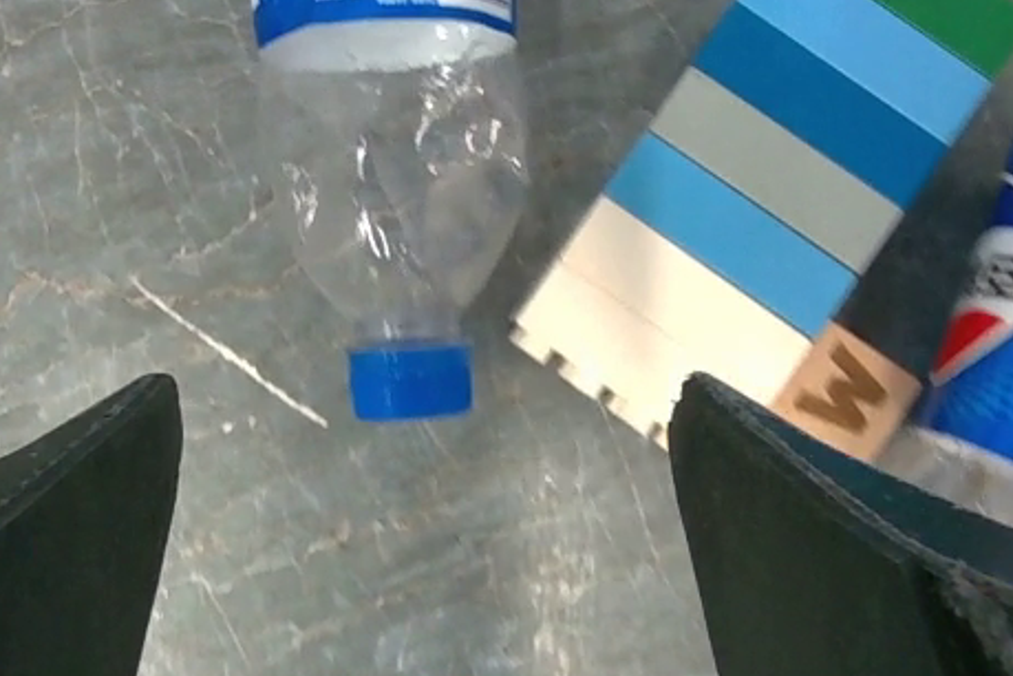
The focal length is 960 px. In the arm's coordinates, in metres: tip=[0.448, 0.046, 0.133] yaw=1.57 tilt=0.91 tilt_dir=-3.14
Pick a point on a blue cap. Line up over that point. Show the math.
Blue cap: at (409, 378)
Spot straight below the gripper: (432, 362)
Gap right in the image ≈ -0.005 m
Gap up in the image ≈ -0.004 m
Image right, in the arm's axes = (cos(yaw), sin(yaw)) = (cos(1.57), sin(1.57)) = (0.001, 1.000)
Image up, in the arm's axes = (-sin(yaw), cos(yaw)) = (-1.000, 0.001)
Move = gap right · image right + gap up · image up = -0.005 · (0.001, 1.000) + (-0.004) · (-1.000, 0.001) = (0.004, -0.005) m
New position = tip + move = (0.448, 0.046) + (0.004, -0.005) = (0.452, 0.041) m
Distance to move = √(0.004² + (-0.005)²) = 0.006 m
Lined up before the move (within 0.02 m)? 0.006 < 0.02, so yes
